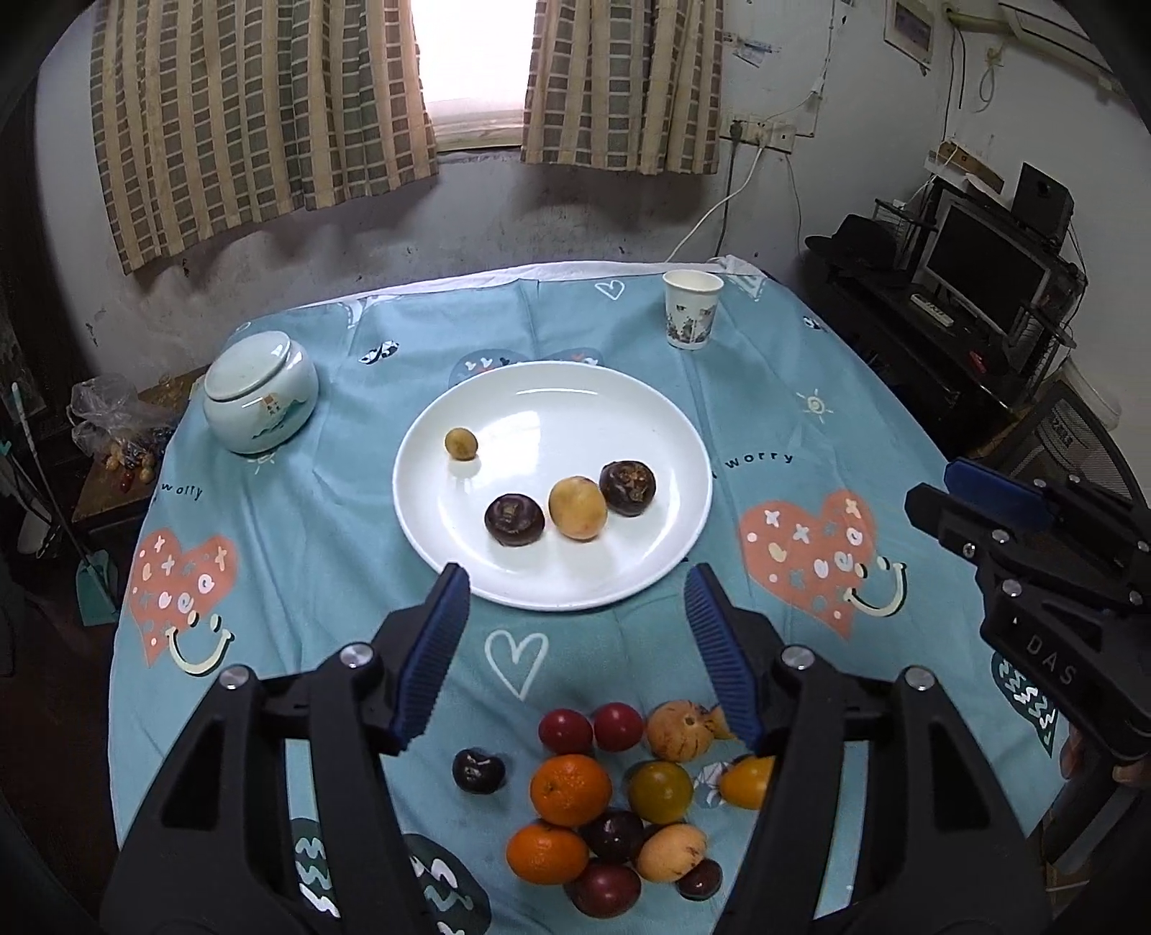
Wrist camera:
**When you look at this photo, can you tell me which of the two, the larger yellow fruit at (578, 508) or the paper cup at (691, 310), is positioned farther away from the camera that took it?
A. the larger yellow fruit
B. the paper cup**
B

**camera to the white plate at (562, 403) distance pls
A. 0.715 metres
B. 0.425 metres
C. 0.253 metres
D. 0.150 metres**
B

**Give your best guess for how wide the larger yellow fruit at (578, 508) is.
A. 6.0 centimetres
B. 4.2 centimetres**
B

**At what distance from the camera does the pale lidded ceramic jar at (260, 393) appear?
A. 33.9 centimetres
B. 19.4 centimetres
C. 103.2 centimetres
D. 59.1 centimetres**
A

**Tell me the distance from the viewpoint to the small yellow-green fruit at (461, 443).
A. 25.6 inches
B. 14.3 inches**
B

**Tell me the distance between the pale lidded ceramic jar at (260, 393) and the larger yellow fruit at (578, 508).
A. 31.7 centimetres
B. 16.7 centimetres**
A

